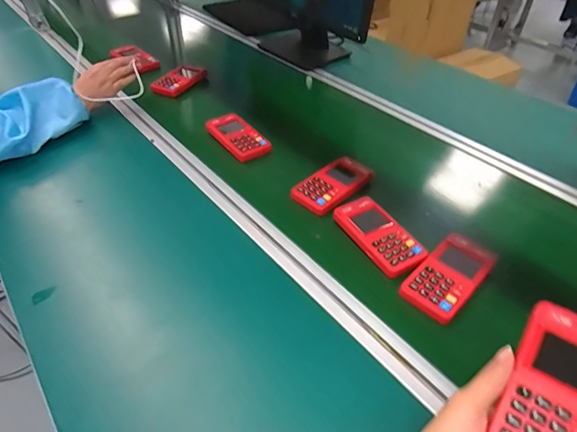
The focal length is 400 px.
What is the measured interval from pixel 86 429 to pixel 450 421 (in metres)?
0.554

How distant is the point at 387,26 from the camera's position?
6.187 ft

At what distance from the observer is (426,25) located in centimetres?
178.8

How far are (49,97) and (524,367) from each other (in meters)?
0.834

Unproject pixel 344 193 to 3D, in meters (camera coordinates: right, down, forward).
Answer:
(0.089, -0.035, 0.639)

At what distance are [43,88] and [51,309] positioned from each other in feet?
1.470

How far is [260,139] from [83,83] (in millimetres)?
372

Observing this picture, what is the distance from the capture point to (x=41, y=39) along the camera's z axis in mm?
1215

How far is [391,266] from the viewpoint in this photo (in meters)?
0.526

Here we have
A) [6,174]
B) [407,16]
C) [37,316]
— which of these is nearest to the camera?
[37,316]

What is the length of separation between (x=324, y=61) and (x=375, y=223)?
64.5cm

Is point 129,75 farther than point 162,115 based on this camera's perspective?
No

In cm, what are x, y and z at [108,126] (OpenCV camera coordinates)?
(-36.6, -18.2, 81.5)

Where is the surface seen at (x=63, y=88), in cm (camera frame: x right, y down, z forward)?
(-42.2, -24.0, 75.2)

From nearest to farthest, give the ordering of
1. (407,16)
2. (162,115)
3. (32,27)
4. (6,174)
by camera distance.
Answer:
(6,174) → (32,27) → (162,115) → (407,16)

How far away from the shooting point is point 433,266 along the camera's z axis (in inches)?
20.67

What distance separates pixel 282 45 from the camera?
44.62 inches

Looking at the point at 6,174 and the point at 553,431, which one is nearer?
the point at 553,431

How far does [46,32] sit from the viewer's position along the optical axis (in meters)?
1.222

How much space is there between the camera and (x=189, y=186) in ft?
2.359

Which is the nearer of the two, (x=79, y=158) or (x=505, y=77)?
(x=79, y=158)

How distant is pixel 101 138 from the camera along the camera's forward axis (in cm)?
78.4

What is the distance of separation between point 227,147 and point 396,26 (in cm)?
149.1
